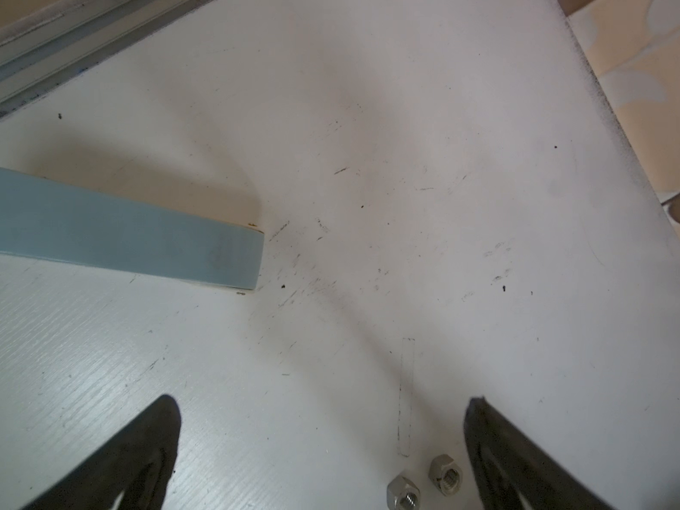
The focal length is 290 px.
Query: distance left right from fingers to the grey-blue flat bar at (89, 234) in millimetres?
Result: 104 mm to the left
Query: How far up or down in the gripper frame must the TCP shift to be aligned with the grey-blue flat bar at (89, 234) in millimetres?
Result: 36 mm up
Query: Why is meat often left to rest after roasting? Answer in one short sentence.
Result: Resting helps the meat keep its juices when it is cut.
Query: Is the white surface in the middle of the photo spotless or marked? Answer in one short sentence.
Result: It is marked with small dark specks and scuffs.
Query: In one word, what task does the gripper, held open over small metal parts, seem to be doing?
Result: Grasping
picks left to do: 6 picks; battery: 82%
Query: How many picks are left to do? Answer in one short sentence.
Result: There are 6 picks left to do.
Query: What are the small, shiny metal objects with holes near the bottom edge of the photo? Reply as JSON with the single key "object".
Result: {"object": "metal nuts"}
